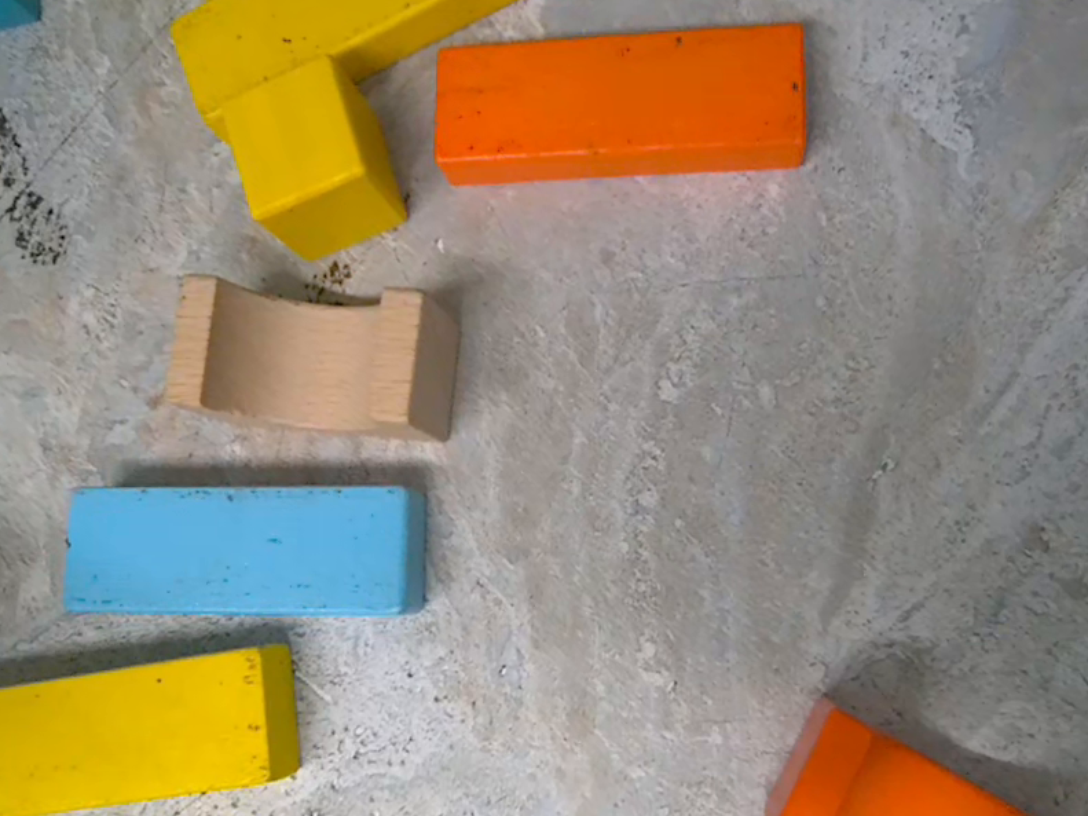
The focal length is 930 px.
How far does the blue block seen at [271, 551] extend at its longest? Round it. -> ~9 centimeters
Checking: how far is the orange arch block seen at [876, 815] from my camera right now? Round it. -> ~20 centimeters
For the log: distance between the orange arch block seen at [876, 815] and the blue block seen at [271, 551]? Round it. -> ~15 centimeters
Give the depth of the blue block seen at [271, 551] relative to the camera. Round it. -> ~22 centimeters
